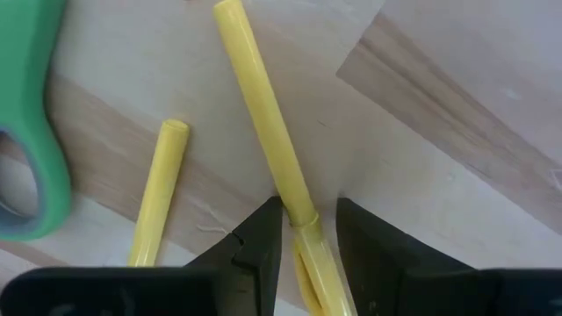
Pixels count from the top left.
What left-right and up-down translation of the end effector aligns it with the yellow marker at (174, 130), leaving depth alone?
4.7 centimeters left and 3.1 centimeters up

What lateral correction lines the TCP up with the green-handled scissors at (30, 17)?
8.2 centimeters left

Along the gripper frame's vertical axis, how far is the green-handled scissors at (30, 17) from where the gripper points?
6.5 centimeters up

